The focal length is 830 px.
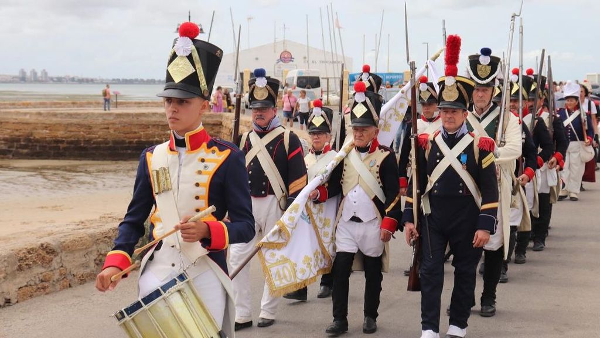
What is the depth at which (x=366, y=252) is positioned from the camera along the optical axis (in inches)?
271

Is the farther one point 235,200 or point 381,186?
point 381,186

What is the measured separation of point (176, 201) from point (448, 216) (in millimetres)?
2940

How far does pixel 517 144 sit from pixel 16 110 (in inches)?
1293

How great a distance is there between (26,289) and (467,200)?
12.9ft

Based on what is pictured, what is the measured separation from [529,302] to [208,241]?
4.86 m

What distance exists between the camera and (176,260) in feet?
13.3

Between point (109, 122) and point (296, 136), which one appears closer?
point (296, 136)

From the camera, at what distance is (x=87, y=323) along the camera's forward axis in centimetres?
689

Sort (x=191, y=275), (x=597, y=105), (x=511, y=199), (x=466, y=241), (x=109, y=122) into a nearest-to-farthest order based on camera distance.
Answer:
(x=191, y=275) → (x=466, y=241) → (x=511, y=199) → (x=597, y=105) → (x=109, y=122)

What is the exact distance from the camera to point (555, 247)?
1084 centimetres

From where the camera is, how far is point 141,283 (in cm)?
411

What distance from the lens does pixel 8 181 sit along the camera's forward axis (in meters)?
26.1

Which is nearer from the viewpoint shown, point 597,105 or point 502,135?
point 502,135

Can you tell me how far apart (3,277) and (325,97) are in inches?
1542

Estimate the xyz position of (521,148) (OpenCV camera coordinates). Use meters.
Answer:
(2.05, -0.19, 7.70)

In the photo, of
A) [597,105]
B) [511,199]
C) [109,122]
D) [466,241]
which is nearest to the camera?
[466,241]

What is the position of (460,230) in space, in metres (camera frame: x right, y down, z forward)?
(1.24, 0.48, 6.42)

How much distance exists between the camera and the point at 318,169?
7.69m

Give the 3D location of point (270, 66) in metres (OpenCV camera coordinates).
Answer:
(-2.48, -8.56, 69.69)

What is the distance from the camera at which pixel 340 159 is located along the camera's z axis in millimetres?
7051

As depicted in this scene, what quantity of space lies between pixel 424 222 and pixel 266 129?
5.45ft

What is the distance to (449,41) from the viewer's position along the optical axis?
258 inches
